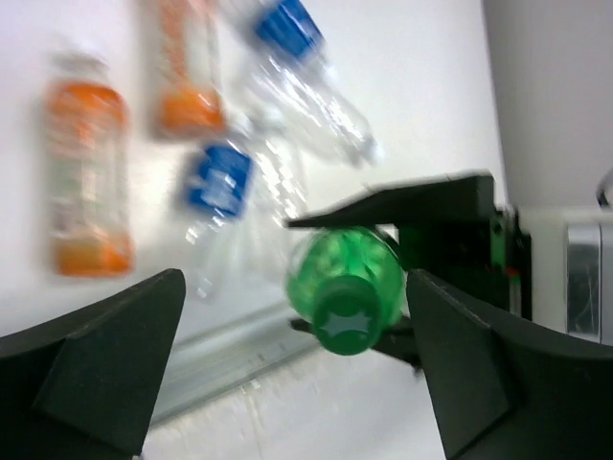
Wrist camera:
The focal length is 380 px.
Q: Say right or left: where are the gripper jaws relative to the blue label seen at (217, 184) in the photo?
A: right
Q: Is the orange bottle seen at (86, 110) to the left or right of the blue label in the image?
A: left
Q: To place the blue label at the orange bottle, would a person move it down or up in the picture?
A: up
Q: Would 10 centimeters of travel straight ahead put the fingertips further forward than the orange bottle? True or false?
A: false
